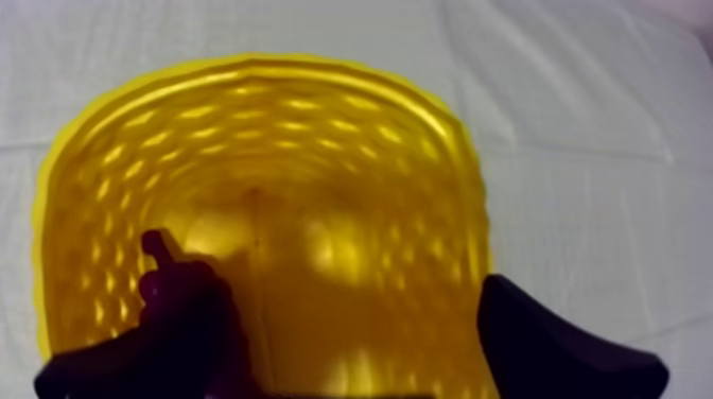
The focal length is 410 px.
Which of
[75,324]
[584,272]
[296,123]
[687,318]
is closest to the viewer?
[75,324]

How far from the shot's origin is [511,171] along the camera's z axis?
292 millimetres

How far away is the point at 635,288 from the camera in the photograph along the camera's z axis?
30.5 centimetres

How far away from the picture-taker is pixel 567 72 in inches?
12.84

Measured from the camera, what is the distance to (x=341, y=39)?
27.7 centimetres

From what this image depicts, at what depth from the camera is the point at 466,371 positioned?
6.98 inches

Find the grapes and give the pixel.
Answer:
[175,298]

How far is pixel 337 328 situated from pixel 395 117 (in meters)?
0.129

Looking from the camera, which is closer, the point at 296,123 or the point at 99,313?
the point at 99,313

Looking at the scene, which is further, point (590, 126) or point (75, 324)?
point (590, 126)

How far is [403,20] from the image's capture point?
0.292 m

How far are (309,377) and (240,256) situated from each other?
83 mm

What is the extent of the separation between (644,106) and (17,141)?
0.553 meters

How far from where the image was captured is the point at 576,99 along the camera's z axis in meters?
0.323

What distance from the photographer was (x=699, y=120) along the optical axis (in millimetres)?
380

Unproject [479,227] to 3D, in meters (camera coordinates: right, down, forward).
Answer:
(0.047, 0.012, 0.173)

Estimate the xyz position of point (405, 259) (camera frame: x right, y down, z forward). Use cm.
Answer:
(2.0, 3.2, 22.2)

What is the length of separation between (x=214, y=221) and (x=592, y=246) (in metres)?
0.283
